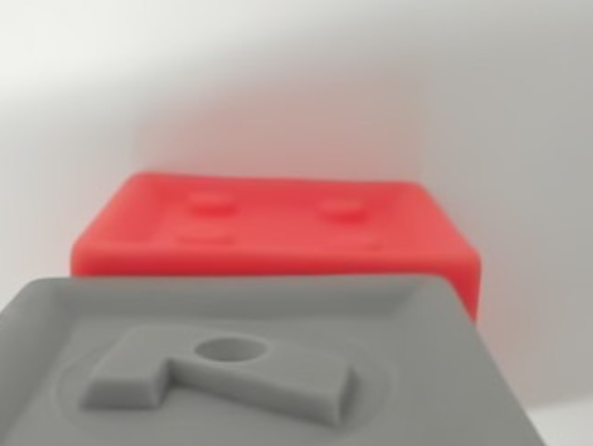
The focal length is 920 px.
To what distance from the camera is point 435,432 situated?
3.17 inches

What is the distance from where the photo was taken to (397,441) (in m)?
0.080

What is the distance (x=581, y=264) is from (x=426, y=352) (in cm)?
8.8

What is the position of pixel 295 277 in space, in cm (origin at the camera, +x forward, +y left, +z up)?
(11.7, 0.0, -0.7)

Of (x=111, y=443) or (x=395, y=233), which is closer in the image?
(x=111, y=443)

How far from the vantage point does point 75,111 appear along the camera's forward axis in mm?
169

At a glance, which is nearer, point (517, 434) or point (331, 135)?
point (517, 434)

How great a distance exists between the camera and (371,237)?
0.139 meters

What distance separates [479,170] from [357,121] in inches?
0.96

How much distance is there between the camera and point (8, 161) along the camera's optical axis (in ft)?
0.559

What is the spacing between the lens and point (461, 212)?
17.4 centimetres

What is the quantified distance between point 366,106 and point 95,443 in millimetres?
103

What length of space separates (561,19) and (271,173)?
0.057m

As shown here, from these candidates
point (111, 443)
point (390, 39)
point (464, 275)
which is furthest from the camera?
point (390, 39)

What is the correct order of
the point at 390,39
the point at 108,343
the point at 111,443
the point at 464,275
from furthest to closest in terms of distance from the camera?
the point at 390,39
the point at 464,275
the point at 108,343
the point at 111,443

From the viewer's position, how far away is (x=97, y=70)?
16.7 centimetres

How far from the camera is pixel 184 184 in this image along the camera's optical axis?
166mm

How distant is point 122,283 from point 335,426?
0.042 metres

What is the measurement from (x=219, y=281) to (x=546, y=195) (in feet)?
0.267

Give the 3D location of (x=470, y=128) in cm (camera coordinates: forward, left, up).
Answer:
(17.0, -3.2, 1.7)

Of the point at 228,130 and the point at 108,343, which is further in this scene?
the point at 228,130

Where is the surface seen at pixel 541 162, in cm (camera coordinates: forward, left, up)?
(17.2, -4.5, 1.1)

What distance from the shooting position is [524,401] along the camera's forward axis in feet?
0.601
